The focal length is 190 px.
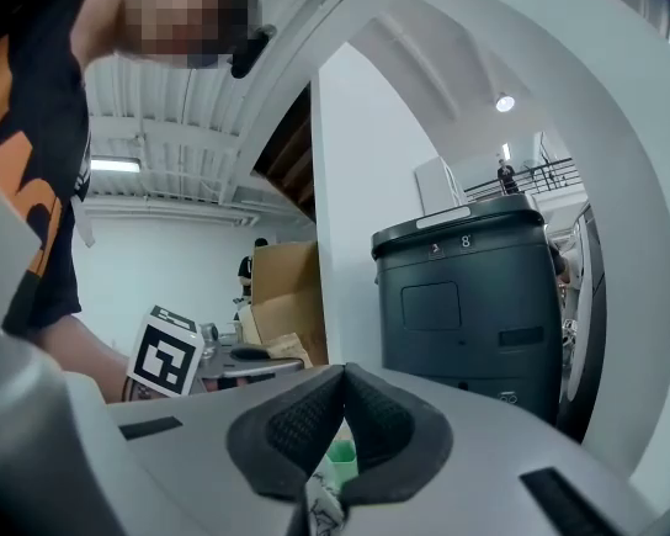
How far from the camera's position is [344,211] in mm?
825

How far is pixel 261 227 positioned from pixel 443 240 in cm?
366.2

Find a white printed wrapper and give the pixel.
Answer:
[315,515]

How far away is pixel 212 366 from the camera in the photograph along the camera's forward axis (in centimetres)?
16.9

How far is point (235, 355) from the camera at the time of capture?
0.211 meters

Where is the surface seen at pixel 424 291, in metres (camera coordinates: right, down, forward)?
(0.243, 0.064, 0.470)

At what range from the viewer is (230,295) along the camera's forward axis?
3.066m

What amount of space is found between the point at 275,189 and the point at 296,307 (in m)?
2.194

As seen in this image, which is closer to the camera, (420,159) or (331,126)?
(331,126)

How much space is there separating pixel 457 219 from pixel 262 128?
72.88 inches

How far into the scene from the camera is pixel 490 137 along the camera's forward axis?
3627mm

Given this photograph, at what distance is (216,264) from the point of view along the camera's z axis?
3003 millimetres

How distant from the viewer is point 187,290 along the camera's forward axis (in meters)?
2.664

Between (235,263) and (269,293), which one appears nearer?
(269,293)

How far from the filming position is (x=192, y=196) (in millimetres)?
2629

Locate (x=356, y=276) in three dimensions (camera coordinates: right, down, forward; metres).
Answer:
(0.094, 0.038, 0.807)

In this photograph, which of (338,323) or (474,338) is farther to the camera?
(338,323)

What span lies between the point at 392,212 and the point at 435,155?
6.844 feet
